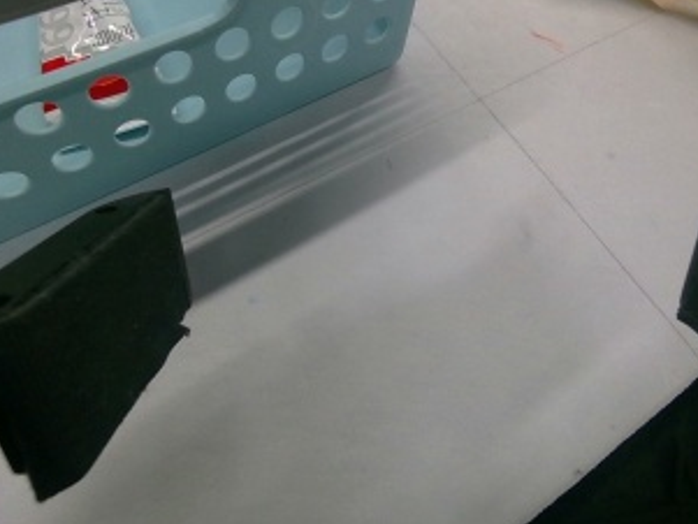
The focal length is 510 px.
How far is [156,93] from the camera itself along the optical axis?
127 millimetres

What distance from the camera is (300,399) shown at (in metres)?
0.127

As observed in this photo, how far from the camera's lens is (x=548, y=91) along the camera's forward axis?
0.171m

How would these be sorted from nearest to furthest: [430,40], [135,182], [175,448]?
[175,448], [135,182], [430,40]

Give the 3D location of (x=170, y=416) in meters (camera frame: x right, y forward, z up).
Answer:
(-0.042, 0.125, -0.037)

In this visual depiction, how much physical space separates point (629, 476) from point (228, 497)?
0.321 feet

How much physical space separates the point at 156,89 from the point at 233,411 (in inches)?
3.16

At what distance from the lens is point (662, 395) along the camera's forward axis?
0.129 m

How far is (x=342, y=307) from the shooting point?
0.137m

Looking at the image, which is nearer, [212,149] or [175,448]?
[175,448]

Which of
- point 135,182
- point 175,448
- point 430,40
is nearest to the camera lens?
point 175,448

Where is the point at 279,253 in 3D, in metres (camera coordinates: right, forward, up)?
(-0.019, 0.143, 0.002)

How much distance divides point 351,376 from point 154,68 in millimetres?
87

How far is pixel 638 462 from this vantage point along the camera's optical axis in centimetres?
12.1

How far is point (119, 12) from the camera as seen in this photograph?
0.531ft

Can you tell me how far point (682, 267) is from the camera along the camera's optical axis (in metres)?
0.145

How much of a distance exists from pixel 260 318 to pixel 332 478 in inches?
1.72

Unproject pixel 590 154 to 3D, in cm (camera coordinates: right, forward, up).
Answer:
(8.1, 16.1, 3.6)

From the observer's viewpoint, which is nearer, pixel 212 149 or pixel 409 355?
pixel 409 355

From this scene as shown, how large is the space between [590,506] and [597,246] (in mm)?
73

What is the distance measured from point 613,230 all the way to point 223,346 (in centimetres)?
11.9

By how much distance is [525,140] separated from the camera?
16.2 cm

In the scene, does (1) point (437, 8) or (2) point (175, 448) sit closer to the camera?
(2) point (175, 448)
